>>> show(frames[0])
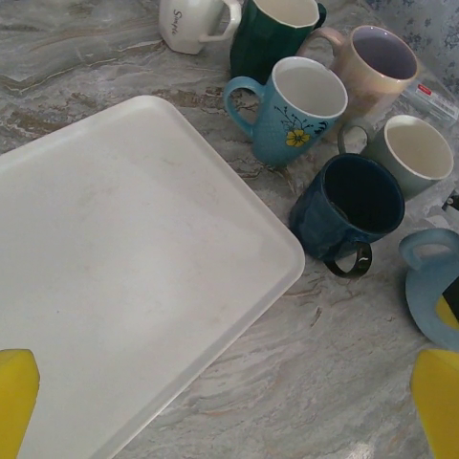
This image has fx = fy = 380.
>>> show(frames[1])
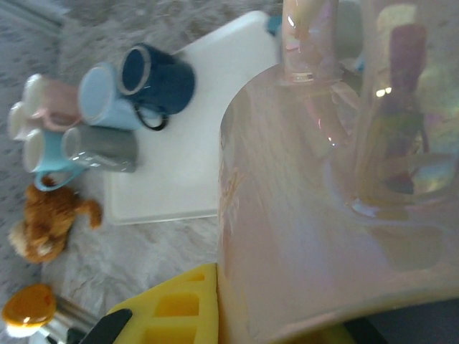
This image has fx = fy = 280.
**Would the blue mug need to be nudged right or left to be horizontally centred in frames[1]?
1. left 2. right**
2.

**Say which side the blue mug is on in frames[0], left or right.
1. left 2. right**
2.

